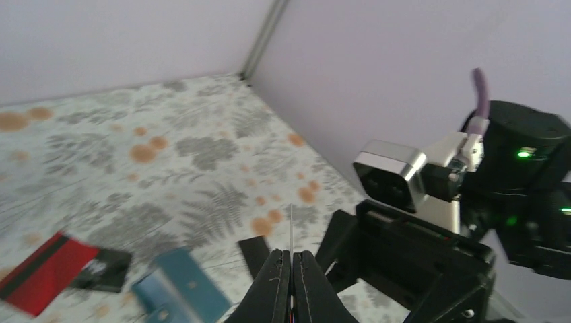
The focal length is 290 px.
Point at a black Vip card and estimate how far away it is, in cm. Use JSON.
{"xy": [102, 275], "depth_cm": 35.0}
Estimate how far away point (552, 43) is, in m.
0.503
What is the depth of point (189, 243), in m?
0.429
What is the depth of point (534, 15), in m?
0.503
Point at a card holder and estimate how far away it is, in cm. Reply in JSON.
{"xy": [181, 297], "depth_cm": 33.1}
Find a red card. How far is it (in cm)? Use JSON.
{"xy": [42, 276], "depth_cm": 32.2}
